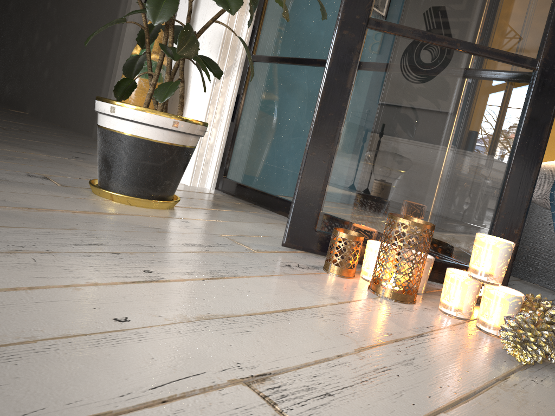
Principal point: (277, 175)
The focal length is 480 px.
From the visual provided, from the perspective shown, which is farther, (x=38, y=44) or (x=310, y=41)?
(x=38, y=44)

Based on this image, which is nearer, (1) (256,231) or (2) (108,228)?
(2) (108,228)

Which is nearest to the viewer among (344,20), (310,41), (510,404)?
(510,404)

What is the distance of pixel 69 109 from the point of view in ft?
12.5

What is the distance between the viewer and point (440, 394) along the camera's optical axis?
671mm

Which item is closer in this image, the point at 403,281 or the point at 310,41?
the point at 403,281

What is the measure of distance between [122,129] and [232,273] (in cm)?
63

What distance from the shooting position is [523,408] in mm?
696

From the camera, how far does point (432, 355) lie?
0.81 meters

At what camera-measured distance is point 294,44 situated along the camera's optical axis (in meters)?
2.04

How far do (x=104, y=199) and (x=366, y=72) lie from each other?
843 millimetres

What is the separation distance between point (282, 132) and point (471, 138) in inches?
34.6

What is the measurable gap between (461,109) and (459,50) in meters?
0.16

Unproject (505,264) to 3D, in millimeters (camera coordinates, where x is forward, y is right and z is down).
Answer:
(1019, 485, 189)

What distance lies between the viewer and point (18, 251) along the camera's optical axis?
84cm

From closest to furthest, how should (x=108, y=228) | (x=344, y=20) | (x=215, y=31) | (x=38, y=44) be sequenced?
(x=108, y=228)
(x=344, y=20)
(x=215, y=31)
(x=38, y=44)

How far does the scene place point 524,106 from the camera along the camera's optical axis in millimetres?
1316

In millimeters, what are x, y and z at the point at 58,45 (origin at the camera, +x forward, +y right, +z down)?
(4128, -1883, -1115)

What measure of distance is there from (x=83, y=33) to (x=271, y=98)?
240 cm

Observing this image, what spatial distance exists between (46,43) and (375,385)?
179 inches

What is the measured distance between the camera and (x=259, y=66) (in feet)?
7.14

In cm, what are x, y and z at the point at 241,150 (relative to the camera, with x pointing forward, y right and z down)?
(219, -16, -11)

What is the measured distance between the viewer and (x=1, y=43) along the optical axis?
5.29 m
